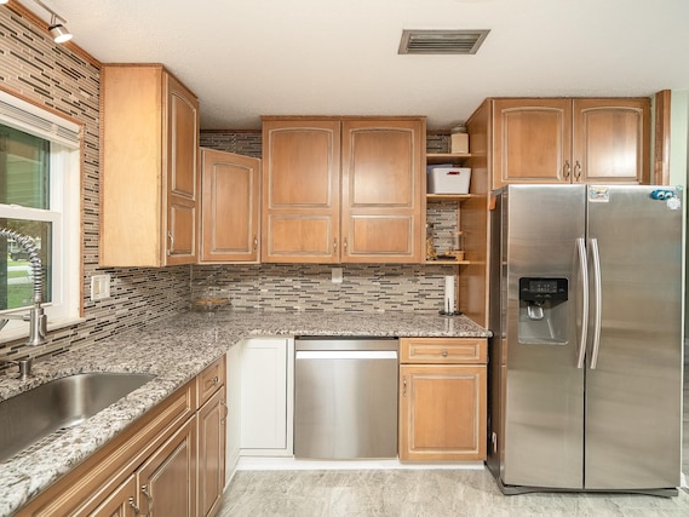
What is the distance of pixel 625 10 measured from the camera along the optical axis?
5.27 feet

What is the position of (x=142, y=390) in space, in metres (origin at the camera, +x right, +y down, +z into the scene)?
(-0.66, 0.43, 1.36)

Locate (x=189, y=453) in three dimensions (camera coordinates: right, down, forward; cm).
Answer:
(-62, 78, 165)

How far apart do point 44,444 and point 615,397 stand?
249 centimetres

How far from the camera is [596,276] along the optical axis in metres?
2.14

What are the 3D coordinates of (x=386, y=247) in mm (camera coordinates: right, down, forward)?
(287, -74, 2815)

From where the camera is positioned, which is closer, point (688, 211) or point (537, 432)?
point (537, 432)

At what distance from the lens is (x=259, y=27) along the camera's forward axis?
68.1 inches

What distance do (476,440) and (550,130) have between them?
6.27 feet

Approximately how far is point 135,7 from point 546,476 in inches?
116

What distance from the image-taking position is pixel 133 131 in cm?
209

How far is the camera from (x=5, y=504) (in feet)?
2.51

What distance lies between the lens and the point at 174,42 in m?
1.87

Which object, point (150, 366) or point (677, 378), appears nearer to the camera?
point (150, 366)

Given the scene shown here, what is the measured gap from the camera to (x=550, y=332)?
7.52 feet

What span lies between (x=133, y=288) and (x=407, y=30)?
1971 mm

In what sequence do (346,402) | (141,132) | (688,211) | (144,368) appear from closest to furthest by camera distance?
(144,368), (141,132), (346,402), (688,211)

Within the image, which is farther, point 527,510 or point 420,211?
point 420,211

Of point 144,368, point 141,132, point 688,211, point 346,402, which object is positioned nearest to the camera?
point 144,368

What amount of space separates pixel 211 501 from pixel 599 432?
2.00 meters

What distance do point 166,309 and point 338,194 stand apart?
139 cm

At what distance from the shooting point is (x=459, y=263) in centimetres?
286

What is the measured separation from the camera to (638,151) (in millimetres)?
2478
